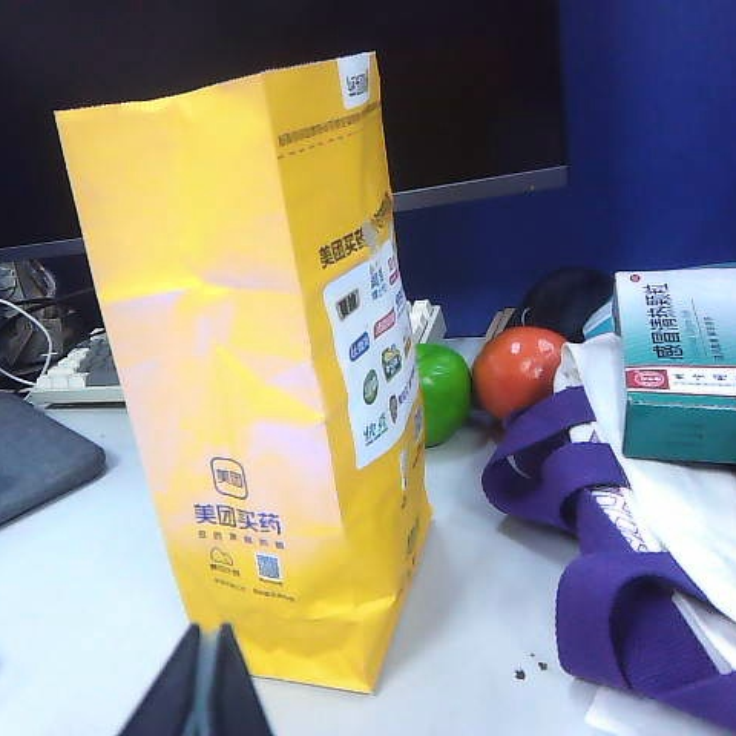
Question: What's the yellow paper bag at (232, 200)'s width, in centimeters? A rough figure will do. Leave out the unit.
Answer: 14

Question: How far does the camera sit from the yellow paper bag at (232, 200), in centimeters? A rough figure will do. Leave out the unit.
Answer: 26

